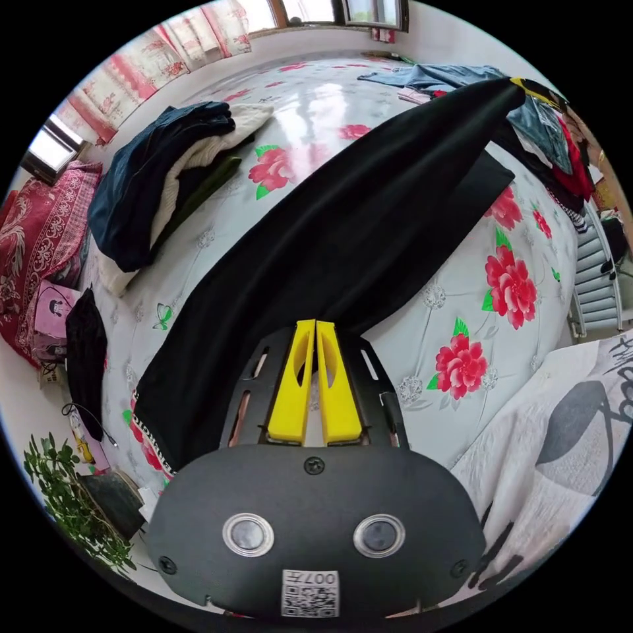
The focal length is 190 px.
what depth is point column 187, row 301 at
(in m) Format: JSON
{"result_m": 0.237}

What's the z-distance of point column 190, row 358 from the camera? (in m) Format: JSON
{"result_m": 0.224}

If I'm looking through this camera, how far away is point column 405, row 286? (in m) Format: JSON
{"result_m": 0.210}

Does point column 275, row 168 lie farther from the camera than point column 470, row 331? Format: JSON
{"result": true}

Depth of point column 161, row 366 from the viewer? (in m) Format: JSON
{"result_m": 0.228}

